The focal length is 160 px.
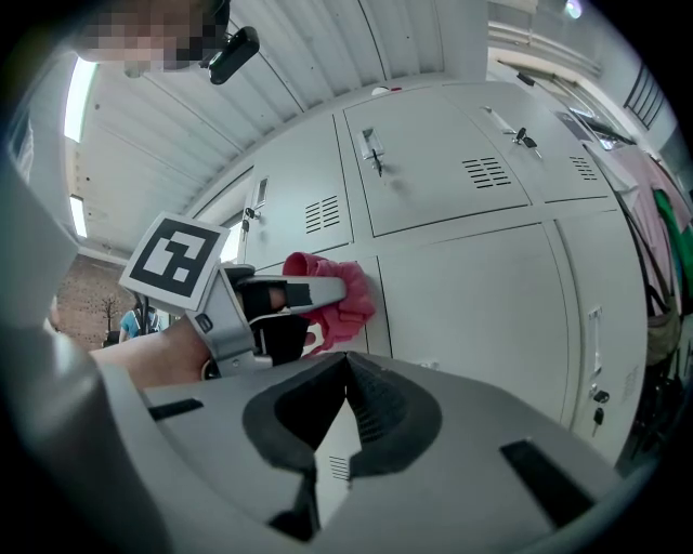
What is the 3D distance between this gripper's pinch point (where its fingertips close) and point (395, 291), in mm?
131

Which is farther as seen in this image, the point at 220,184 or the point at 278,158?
the point at 220,184

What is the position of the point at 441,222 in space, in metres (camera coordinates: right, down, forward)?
(0.136, -0.075, 0.206)

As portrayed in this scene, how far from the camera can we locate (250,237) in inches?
13.76

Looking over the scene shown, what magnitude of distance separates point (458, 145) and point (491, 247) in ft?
0.660

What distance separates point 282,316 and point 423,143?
0.361m

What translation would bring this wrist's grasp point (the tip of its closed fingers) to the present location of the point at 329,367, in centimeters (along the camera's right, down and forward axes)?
(-0.2, 0.0, -2.1)

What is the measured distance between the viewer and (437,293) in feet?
0.621

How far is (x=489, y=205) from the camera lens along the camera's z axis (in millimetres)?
180

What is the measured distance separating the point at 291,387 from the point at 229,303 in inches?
2.60

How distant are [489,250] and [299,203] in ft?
1.098

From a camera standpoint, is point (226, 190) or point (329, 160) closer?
point (329, 160)

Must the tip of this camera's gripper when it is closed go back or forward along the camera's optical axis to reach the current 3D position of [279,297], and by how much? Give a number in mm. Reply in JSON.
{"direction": "forward", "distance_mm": 21}

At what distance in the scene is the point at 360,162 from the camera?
0.278 meters

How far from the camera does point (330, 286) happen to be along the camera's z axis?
0.163 m

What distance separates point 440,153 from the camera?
0.730 ft

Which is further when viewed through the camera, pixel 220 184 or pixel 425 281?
pixel 220 184

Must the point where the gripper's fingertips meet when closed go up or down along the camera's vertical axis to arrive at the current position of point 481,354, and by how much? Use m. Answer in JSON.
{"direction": "down", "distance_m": 0.044}

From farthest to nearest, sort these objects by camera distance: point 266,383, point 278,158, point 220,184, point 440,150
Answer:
point 220,184, point 278,158, point 440,150, point 266,383

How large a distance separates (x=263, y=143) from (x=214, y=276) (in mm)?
1657

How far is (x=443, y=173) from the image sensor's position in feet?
0.705

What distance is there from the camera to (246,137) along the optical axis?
1.102 m

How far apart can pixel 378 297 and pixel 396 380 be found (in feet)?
0.500

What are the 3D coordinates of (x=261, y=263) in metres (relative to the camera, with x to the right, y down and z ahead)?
(-0.173, -0.024, 0.316)

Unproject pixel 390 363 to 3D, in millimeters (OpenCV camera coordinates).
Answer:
(26, 51, 86)

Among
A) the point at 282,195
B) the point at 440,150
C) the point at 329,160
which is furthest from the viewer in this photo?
the point at 282,195

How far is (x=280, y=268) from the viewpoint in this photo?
292 millimetres
